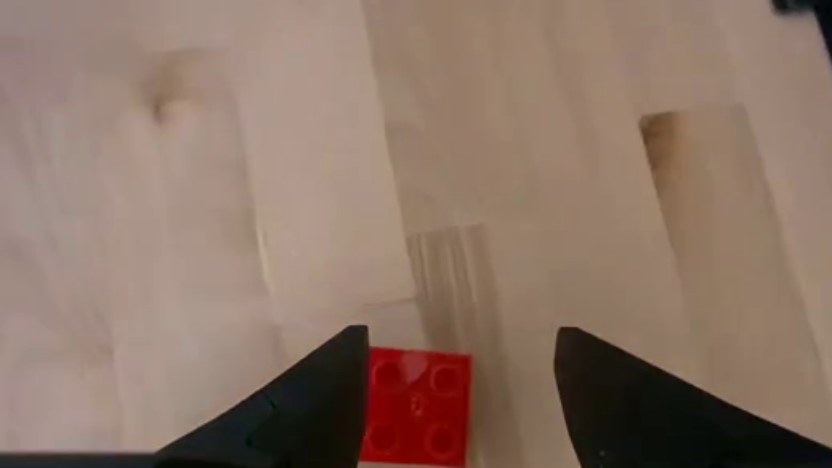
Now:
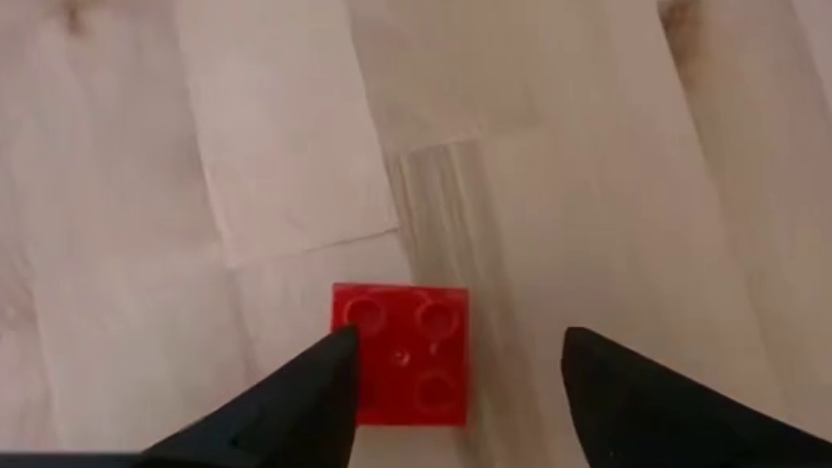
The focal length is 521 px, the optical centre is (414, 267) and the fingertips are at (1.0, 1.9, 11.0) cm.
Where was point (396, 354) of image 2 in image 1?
[412, 406]
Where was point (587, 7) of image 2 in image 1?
[579, 116]
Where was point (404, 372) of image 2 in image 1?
[418, 422]
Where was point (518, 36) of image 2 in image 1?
[521, 137]
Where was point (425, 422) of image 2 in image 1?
[433, 463]
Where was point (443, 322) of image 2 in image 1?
[450, 383]
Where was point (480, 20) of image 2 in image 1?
[490, 123]
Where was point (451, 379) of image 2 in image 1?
[454, 430]
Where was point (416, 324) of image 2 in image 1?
[429, 384]
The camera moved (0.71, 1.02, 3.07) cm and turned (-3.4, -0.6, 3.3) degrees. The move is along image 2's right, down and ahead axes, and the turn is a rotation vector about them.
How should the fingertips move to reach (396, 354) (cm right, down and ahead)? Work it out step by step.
In image 1: (412, 406)
Lens distortion: small
With the camera's turn undone = (412, 406) rotated by (3.4, 0.6, -3.3) degrees = (424, 373)
Parallax in x = 424 − 396 = 28 px
Pixels from centre = 424 − 414 = 10 px
Depth = (focal length × move right − pixels from centre × move ahead) ÷ parallax = (521 × 0.71 − 10 × 3.07) ÷ 28 = (369.91 − 30.7) ÷ 28 = 339.21 ÷ 28 = 12.1 cm
Right of the camera = (x − centre x) × depth ÷ focal length = (396 − 414) × 12.1 ÷ 521 = -0.4 cm
Down from the camera = (y − centre y) × depth ÷ focal length = (354 − 267) × 12.1 ÷ 521 = 2.0 cm
From the fingertips = (right, down, depth) − fingertips = (-0.4, 2.0, 12.1) − (1.0, 1.9, 11.0) = (-1.4, 0.1, 1.1) cm
If I closed now, would that point be between the fingertips? maybe
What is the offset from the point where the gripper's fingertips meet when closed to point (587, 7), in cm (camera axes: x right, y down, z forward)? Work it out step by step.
In image 1: (579, 116)
Lens distortion: small
With the camera's turn undone = (579, 116) rotated by (3.4, 0.6, -3.3) degrees = (578, 72)
Parallax in y = 72 − 7 = 65 px
Pixels from centre = 72 − 267 = -195 px
Depth = (focal length × move down − pixels from centre × move ahead) ÷ parallax = (521 × 1.02 − (-195) × 3.07) ÷ 65 = (531.42 − (-598.65)) ÷ 65 = 1130.07 ÷ 65 = 17.4 cm
Right of the camera = (x − centre x) × depth ÷ focal length = (587 − 414) × 17.4 ÷ 521 = 5.8 cm
Down from the camera = (y − centre y) × depth ÷ focal length = (7 − 267) × 17.4 ÷ 521 = -8.7 cm
From the fingertips = (right, down, depth) − fingertips = (5.8, -8.7, 17.4) − (1.0, 1.9, 11.0) = (4.8, -10.6, 6.4) cm
If I closed now, would that point be between the fingertips? no
